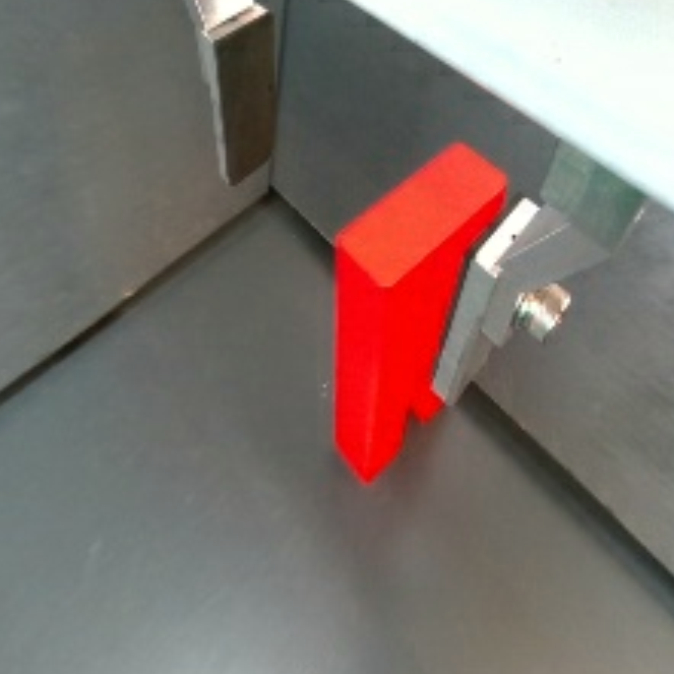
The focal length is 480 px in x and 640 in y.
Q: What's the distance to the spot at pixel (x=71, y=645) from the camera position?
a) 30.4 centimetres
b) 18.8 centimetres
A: b
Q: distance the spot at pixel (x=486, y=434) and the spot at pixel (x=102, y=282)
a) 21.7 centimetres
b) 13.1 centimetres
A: a
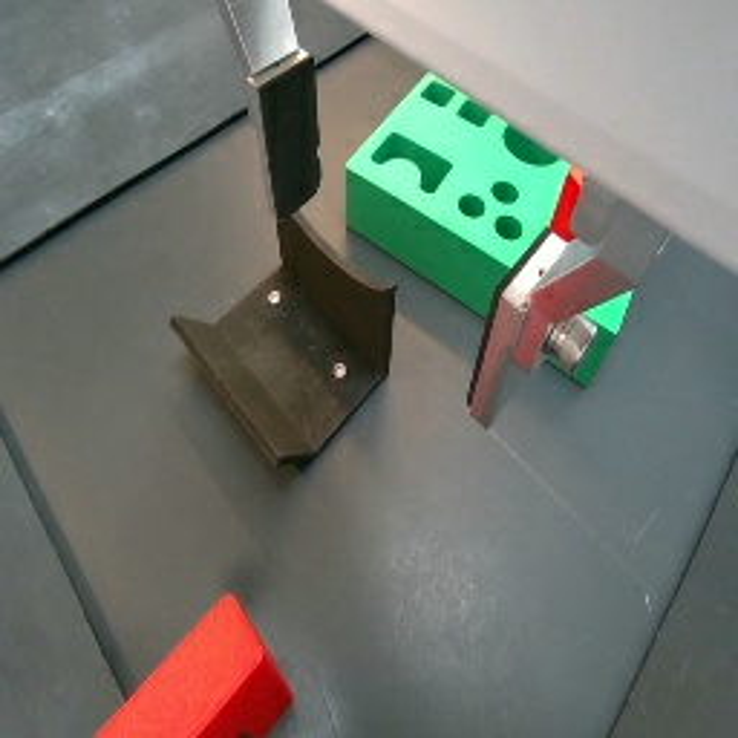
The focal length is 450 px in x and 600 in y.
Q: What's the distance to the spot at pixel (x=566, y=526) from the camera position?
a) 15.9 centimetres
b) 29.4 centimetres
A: b
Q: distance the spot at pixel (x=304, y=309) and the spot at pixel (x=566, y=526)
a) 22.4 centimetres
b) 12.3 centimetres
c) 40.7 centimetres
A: a
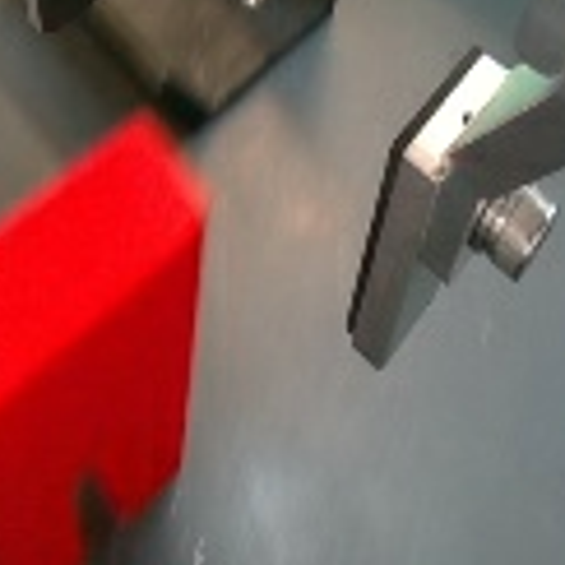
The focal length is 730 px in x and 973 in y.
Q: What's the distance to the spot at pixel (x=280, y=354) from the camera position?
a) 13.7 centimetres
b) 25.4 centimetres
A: b
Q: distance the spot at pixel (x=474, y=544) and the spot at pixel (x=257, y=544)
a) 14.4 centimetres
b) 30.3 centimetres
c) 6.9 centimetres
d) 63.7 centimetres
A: c
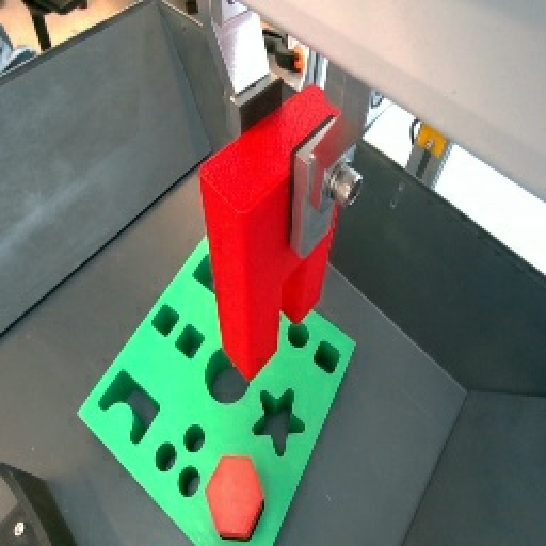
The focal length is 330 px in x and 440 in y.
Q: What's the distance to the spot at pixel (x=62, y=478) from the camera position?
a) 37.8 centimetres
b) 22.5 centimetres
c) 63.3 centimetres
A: a
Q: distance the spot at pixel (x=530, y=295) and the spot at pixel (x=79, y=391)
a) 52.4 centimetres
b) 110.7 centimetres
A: a
